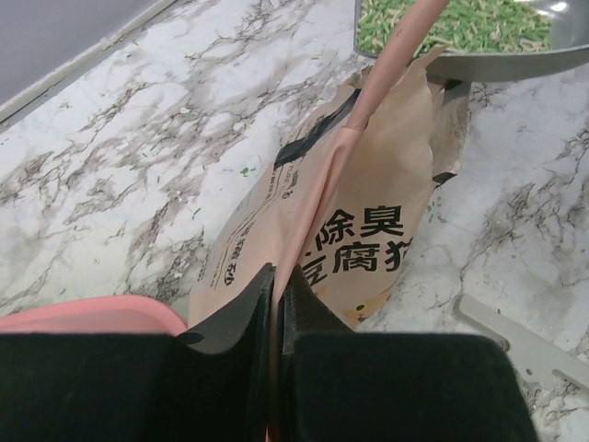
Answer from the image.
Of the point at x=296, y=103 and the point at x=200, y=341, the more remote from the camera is the point at x=296, y=103.
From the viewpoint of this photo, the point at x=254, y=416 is 0.065 metres away.
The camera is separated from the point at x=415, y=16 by 0.091 metres.
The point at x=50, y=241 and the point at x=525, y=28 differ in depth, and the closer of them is the point at x=525, y=28.
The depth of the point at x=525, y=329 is 0.339 metres.
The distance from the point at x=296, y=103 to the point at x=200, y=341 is 0.405 metres.
